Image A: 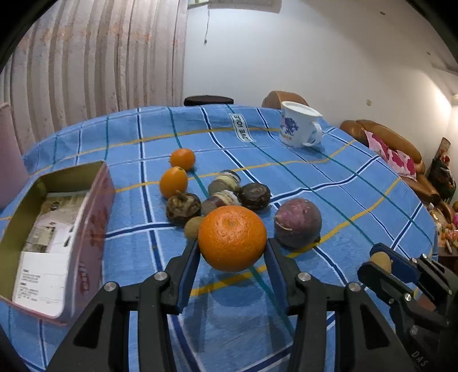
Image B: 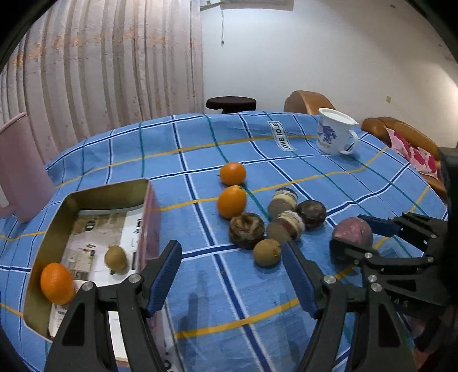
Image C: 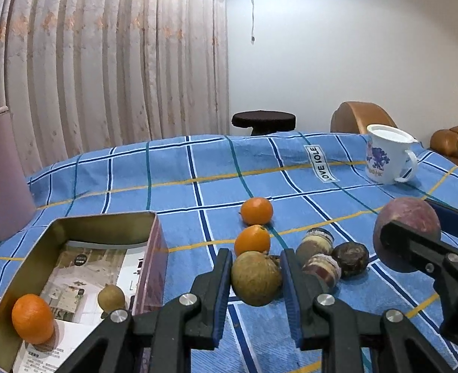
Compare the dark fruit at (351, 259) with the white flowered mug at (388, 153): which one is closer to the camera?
the dark fruit
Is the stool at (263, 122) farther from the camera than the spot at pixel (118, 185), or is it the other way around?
the stool at (263, 122)
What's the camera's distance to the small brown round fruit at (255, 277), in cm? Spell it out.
ten centimetres
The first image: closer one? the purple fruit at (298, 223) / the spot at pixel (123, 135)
the purple fruit at (298, 223)
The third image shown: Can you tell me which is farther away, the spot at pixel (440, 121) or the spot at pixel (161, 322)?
the spot at pixel (440, 121)
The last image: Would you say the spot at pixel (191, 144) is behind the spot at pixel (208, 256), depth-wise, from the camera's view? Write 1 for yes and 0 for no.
1
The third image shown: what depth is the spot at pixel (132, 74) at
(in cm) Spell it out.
one hundred twenty-one centimetres
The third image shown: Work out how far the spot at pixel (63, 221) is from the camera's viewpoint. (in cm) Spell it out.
twenty-three centimetres
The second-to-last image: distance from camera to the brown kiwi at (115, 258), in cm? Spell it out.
fourteen centimetres
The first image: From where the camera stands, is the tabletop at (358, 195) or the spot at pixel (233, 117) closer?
the tabletop at (358, 195)
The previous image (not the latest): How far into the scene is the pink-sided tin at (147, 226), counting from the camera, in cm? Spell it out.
fifteen centimetres
